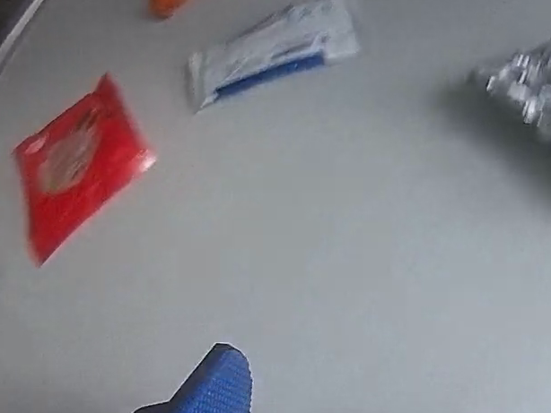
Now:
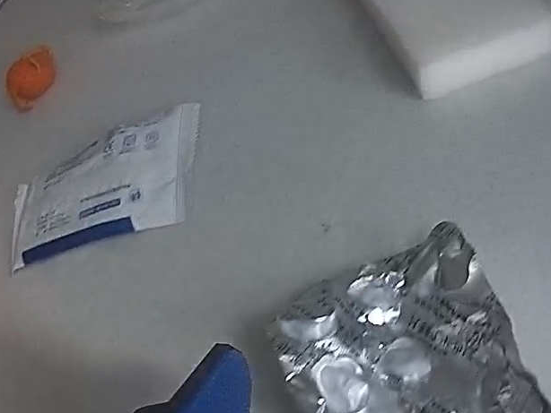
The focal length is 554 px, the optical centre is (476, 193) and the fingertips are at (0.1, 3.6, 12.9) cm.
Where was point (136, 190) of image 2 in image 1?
[325, 35]
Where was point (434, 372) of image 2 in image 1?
out of view
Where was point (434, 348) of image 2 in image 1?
out of view
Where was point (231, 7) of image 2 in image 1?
out of view
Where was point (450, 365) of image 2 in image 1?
out of view
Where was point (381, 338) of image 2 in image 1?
[536, 84]
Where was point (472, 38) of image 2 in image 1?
out of view
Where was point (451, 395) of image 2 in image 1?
out of view
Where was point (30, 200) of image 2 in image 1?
[210, 60]
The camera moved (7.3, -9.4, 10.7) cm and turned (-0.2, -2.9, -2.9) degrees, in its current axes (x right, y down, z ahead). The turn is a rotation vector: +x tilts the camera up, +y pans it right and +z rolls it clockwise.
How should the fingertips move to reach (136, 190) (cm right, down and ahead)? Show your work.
Same point in image 1: (325, 35)
Lens distortion: too large to triangulate
Estimated depth ≈ 20.0 cm
Right of the camera ≈ -14.2 cm
Down from the camera ≈ -0.1 cm
Offset = (right, down, depth) - fingertips = (-14.2, -0.1, 20.0) - (0.1, 3.6, 12.9) = (-14.3, -3.7, 7.1) cm
Between the fingers? no
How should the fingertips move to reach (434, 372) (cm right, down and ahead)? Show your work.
Same point in image 1: out of view, so can't triangulate
Estimated depth ≈ 14.6 cm
Right of the camera ≈ -1.1 cm
Down from the camera ≈ 4.9 cm
Offset = (right, down, depth) - fingertips = (-1.1, 4.9, 14.6) - (0.1, 3.6, 12.9) = (-1.2, 1.3, 1.7) cm
Between the fingers? maybe
